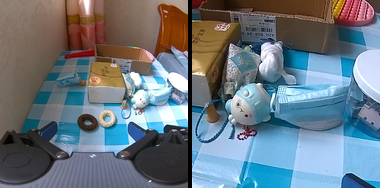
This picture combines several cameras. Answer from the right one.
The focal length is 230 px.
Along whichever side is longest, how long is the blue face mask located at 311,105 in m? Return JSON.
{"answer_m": 0.089}

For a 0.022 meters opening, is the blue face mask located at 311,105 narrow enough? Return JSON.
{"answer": false}

